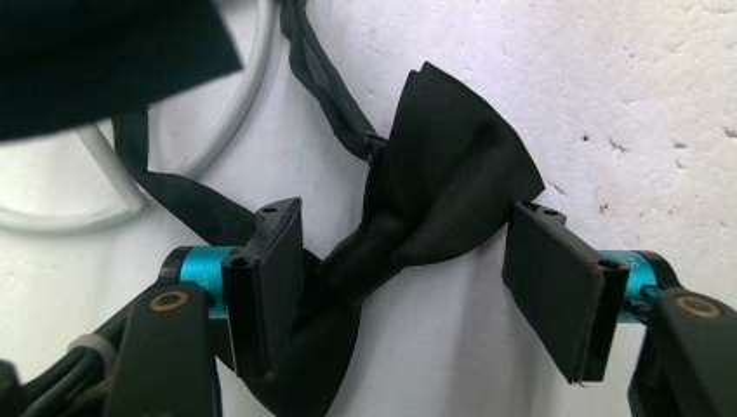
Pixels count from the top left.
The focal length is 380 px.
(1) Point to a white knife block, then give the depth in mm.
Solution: White knife block not visible
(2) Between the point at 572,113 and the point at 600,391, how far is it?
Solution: 78 mm
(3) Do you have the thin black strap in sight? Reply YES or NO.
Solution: YES
